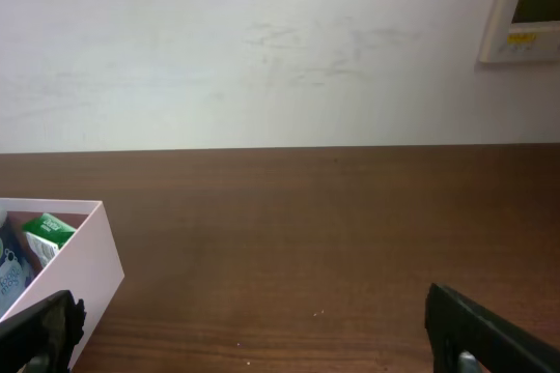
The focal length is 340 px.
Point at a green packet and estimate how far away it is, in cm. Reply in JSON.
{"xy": [49, 232], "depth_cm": 27.4}
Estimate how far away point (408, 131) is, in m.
0.595
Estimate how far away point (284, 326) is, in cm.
28.9
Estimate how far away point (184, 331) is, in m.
0.290
